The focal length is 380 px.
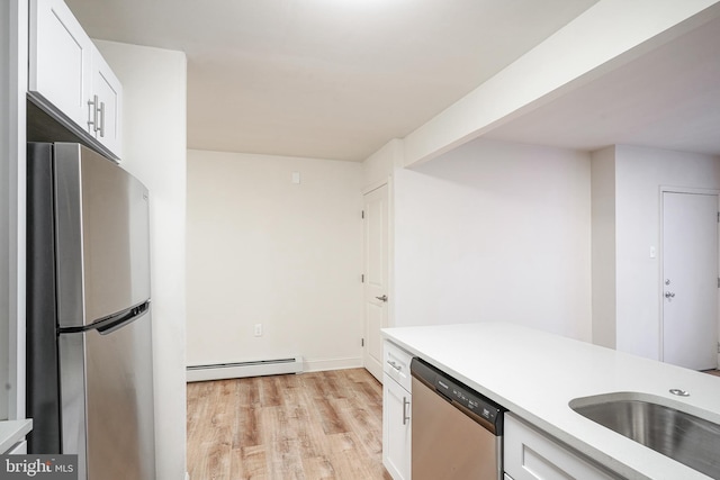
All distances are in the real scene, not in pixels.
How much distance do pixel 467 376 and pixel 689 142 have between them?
3.91 m

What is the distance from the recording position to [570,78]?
1.68 meters

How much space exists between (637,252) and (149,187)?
4357 millimetres

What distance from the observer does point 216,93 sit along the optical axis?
2.54 meters

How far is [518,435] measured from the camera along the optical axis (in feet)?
3.85

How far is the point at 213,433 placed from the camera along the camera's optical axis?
277 centimetres

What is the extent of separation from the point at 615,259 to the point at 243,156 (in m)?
3.97

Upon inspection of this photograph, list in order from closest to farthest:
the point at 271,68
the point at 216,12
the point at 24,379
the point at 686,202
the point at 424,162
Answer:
the point at 24,379, the point at 216,12, the point at 271,68, the point at 424,162, the point at 686,202

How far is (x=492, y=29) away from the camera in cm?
177

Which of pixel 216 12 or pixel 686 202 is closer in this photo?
pixel 216 12

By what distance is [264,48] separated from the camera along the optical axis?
6.40 ft

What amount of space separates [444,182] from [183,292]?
2530 millimetres

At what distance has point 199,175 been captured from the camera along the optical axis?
155 inches

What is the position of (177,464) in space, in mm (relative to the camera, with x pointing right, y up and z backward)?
(-925, -1138, -1913)

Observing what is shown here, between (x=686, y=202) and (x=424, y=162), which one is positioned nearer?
(x=424, y=162)

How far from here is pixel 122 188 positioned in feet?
4.56

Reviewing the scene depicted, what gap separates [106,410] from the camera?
3.98 ft

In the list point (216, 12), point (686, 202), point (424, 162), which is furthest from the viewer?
point (686, 202)

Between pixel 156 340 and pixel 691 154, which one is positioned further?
pixel 691 154

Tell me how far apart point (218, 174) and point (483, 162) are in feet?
8.94

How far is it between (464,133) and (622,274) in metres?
2.54

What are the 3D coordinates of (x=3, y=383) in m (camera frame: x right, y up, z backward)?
(-0.87, -0.35, -0.93)

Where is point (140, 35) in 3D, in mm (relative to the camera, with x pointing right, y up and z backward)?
(-1063, 990, -1828)
